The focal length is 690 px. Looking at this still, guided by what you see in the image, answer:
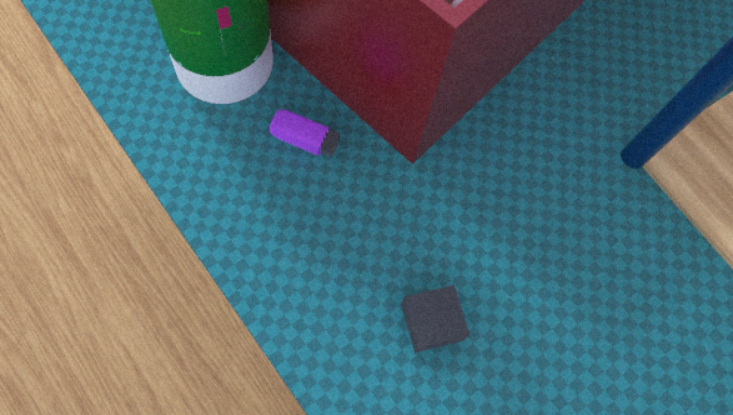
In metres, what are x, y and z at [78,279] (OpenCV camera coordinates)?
(-0.577, 0.144, 1.356)

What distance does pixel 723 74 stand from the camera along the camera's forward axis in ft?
1.30

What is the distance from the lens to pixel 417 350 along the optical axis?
1.481 feet

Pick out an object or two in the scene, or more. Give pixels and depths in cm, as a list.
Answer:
- block (435, 319): 44.7 cm
- plug (304, 133): 48.9 cm

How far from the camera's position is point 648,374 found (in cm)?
46.6

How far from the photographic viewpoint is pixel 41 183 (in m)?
1.42

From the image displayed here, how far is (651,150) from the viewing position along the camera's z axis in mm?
489

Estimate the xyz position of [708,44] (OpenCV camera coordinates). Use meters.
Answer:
(0.271, -0.130, 0.560)

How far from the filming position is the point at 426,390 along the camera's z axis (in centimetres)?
45.2

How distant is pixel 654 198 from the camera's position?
0.51m

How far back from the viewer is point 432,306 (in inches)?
17.71
